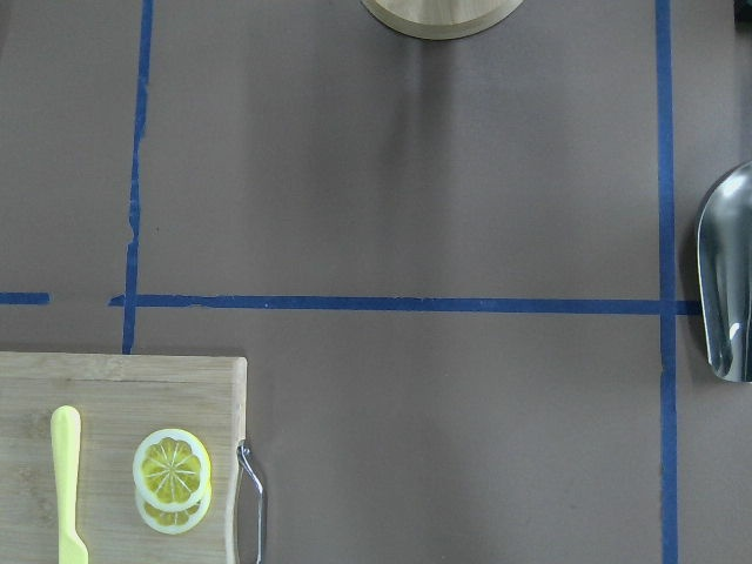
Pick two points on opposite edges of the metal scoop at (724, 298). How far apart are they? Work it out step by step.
True span: about 13.1 cm
Edges: (724, 176), (724, 378)
Span in pixels = 378 - 176 = 202 px
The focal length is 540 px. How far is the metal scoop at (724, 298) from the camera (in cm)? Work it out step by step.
Depth = focal length * true span / span in pixels = 540 * 13.1 / 202 = 35.0 cm
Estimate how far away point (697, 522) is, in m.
0.364
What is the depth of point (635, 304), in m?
0.379
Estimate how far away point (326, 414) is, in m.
0.404
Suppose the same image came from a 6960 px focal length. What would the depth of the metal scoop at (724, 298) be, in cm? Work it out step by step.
Depth = focal length * true span / span in pixels = 6960 * 13.1 / 202 = 451.4 cm
